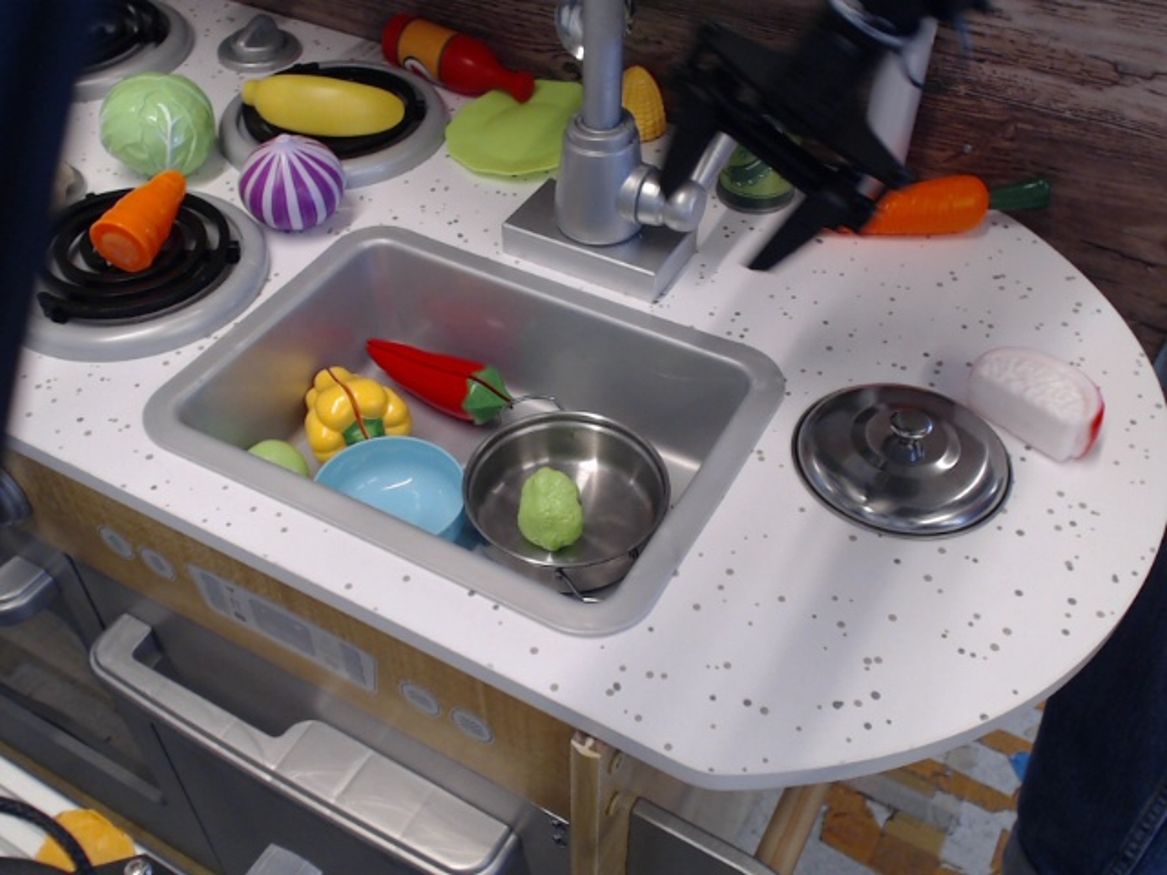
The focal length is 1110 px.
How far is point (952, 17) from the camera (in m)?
0.383
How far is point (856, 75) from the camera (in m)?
0.394
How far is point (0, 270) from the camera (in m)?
0.140
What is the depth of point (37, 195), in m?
0.139
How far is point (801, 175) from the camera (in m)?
0.434
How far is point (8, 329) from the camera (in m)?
0.144
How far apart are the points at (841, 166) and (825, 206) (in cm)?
2.7
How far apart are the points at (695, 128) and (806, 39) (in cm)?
5.7
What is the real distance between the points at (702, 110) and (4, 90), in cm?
33.0
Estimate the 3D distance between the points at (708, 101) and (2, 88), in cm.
33.0
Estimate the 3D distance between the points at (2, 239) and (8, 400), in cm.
2.3
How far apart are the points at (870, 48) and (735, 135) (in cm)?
7.1
